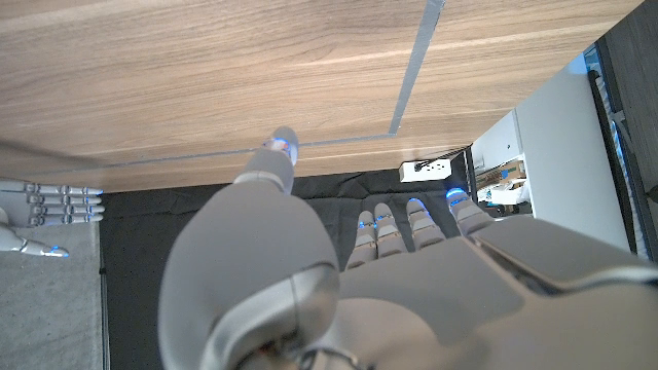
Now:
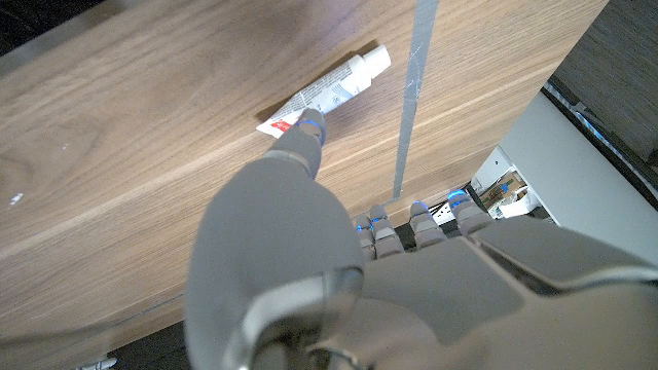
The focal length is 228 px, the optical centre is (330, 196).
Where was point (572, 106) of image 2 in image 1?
[611, 112]
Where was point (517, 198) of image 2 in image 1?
[511, 188]
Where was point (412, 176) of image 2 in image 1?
[414, 113]
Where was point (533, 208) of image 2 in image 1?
[521, 201]
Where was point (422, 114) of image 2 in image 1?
[441, 33]
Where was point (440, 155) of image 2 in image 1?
[448, 99]
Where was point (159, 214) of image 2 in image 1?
[143, 48]
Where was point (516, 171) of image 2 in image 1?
[523, 160]
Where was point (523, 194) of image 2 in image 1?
[519, 186]
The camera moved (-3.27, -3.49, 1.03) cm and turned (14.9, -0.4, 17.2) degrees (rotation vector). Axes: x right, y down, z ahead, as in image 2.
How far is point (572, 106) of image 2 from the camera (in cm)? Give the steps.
In image 1: (611, 112)
Lens distortion: small, but non-square pixels can throw off triangulation
Depth by eye ≈ 142.0 cm
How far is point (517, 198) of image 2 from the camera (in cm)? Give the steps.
In image 1: (511, 188)
Lens distortion: small
Corrected for the turn = (511, 188) rotated by (-14.9, 0.4, -17.2) degrees = (511, 193)
Parallax in x = 511 − 517 = -6 px, too small to triangulate
Depth by eye ≈ 153.9 cm
